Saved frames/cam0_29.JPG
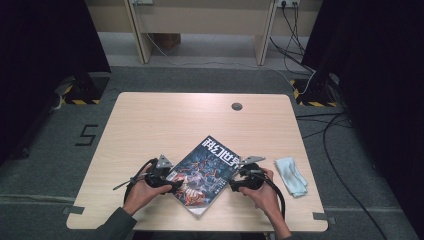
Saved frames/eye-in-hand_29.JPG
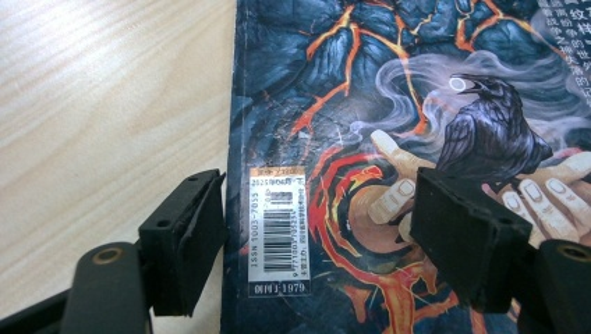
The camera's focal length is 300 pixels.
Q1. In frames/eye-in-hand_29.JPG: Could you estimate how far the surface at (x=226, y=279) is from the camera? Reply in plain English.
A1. Approximately 0.089m.

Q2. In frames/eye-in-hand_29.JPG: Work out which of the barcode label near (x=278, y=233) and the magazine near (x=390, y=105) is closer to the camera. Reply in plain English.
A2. The barcode label is closer.

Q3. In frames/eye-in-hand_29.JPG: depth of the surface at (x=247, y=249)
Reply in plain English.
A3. Around 0.092m.

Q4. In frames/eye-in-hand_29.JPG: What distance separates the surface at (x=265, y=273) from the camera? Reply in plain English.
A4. Its depth is about 0.089m.

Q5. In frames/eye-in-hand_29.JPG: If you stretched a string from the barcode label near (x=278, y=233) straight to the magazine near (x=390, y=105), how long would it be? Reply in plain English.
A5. Around 0.064m.

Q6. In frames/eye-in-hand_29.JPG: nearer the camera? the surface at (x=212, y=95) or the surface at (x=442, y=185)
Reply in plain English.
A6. Looks like the surface at (x=442, y=185).

